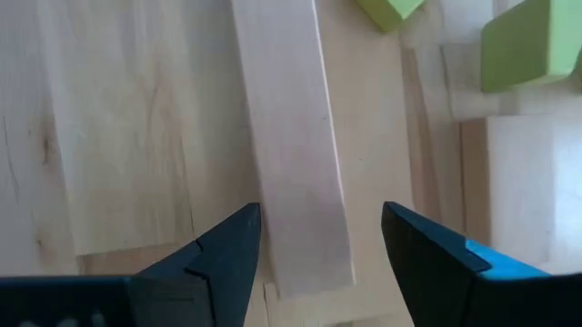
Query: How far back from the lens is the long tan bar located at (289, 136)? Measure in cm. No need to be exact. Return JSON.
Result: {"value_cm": 10}
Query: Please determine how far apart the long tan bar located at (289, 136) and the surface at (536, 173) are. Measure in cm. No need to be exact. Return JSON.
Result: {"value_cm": 10}
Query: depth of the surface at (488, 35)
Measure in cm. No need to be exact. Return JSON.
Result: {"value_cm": 12}
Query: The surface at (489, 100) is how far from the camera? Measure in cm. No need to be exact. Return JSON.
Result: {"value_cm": 12}
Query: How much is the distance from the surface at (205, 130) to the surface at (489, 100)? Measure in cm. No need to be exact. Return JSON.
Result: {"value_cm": 12}
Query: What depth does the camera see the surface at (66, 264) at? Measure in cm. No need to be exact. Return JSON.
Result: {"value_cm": 11}
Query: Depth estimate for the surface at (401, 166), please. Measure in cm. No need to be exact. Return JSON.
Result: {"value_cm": 12}
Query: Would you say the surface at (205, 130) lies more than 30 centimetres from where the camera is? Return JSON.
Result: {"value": false}
